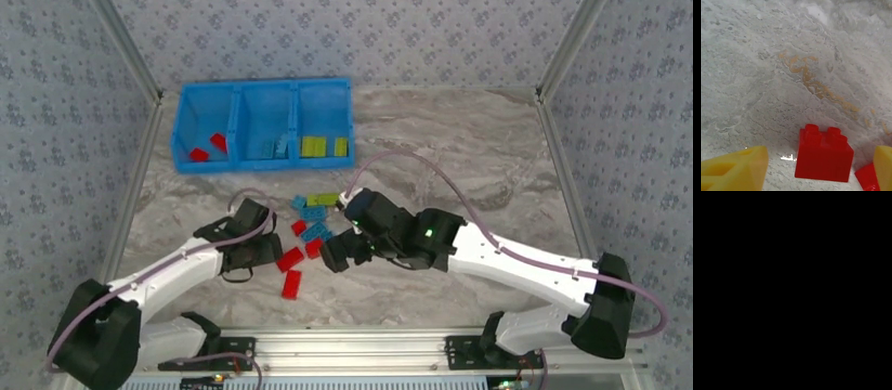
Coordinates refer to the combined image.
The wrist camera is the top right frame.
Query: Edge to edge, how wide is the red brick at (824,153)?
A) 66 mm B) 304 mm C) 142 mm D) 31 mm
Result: D
